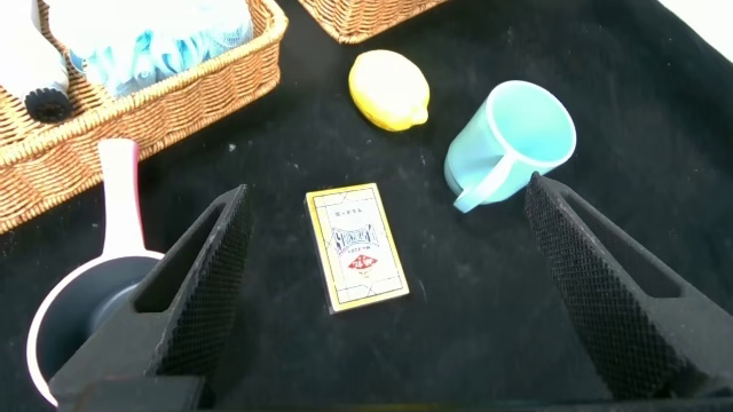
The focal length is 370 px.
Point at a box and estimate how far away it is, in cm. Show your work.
Pixel: (356, 247)
Edge pixels: (344, 188), (370, 304)
Apparent span = sqrt((370 - 344)**2 + (304 - 188)**2) = 119 px
Actual span ~ 9.7 cm
Distance = focal length * actual span / apparent span = 370 * 9.7 / 119 = 30.2 cm
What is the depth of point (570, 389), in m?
0.299
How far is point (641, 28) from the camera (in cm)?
55.5
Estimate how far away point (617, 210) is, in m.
0.397
